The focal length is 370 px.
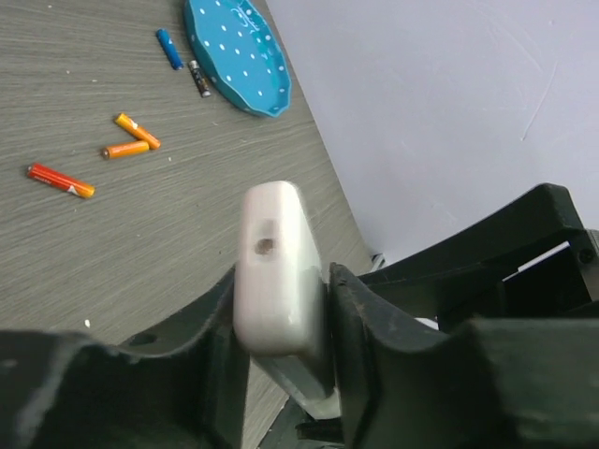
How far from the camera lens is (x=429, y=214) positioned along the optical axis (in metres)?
0.68

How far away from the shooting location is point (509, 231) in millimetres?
143

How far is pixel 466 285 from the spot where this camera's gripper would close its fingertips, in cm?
8.1

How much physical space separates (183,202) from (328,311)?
29.3cm

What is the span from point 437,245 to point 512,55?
21.46 inches

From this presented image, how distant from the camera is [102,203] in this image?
0.957ft

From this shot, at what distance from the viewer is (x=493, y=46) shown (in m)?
0.56

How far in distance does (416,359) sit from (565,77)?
2.195 feet

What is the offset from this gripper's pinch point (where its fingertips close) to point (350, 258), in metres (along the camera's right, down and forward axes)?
(0.091, 0.038, 0.495)

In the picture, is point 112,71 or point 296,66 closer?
point 112,71

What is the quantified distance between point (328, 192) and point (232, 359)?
581 mm

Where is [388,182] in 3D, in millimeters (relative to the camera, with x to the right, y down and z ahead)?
(167, -82, 692)

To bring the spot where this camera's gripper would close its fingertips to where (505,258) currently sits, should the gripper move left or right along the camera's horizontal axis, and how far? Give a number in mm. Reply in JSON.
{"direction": "right", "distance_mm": 85}

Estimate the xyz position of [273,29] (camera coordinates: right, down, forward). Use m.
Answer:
(-0.047, -0.348, 0.644)

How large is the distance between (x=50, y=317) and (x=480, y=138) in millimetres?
629

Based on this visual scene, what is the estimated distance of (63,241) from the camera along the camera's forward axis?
25.9 centimetres

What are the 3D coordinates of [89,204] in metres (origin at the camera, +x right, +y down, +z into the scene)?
(-0.163, -0.017, 0.282)

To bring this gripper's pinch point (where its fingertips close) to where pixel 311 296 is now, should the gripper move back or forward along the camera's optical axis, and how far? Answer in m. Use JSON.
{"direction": "back", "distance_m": 0.046}

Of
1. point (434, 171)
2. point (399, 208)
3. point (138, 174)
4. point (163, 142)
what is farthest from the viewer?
point (399, 208)

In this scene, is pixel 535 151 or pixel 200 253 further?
pixel 535 151

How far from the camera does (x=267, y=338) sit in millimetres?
88

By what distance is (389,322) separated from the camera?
0.09m

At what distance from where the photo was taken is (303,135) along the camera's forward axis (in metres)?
0.62

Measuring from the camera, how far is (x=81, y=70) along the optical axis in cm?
30.8

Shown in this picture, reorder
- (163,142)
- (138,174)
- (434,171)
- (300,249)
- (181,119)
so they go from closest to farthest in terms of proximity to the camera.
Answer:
(300,249) → (138,174) → (163,142) → (181,119) → (434,171)

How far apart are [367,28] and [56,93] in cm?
51.3

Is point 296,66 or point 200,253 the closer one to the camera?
point 200,253
